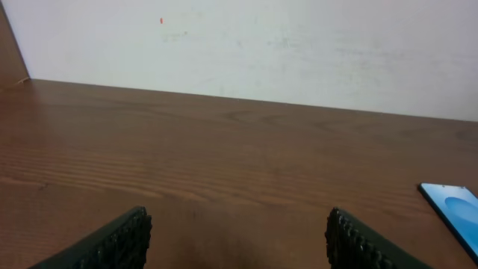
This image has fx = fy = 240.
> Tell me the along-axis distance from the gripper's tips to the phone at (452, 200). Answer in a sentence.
Along the tool axis, the phone at (452, 200) sits beyond the tool tip by 201 millimetres.
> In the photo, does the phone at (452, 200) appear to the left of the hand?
Nope
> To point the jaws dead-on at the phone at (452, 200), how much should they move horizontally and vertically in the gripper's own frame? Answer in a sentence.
To line the gripper up with the phone at (452, 200) in its own frame, it should move 307 millimetres right and 167 millimetres down.
